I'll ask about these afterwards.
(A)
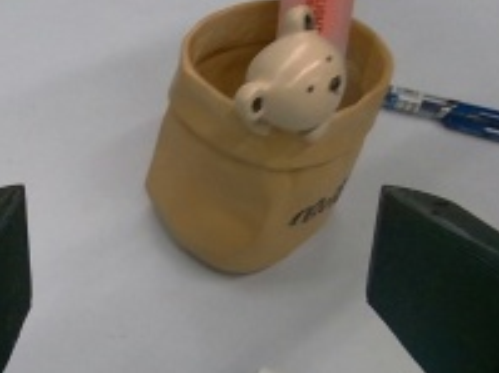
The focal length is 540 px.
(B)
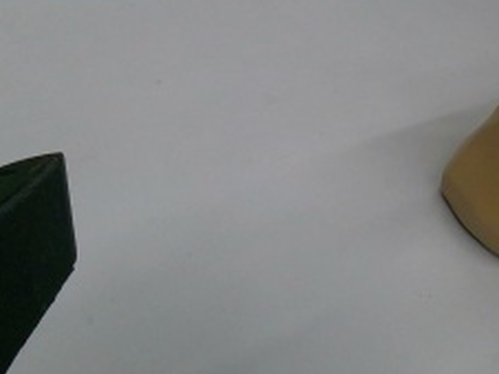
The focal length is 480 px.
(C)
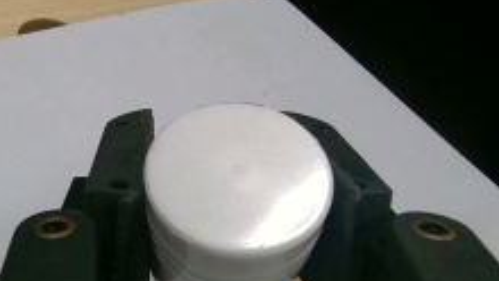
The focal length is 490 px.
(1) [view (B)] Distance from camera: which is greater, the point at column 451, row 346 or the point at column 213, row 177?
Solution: The point at column 213, row 177, it's more distant.
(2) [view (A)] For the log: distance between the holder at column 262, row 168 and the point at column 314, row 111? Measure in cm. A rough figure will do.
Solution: approx 3 cm
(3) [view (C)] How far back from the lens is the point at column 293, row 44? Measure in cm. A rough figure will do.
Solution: That's 47 cm.
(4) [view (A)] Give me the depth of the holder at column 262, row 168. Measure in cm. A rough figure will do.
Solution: It's roughly 18 cm from the lens.
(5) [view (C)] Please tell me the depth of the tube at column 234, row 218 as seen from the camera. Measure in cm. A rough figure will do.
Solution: About 8 cm from the camera.
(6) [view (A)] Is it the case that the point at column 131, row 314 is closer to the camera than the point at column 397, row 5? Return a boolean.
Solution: True
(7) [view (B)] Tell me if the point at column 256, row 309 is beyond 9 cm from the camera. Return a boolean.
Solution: True
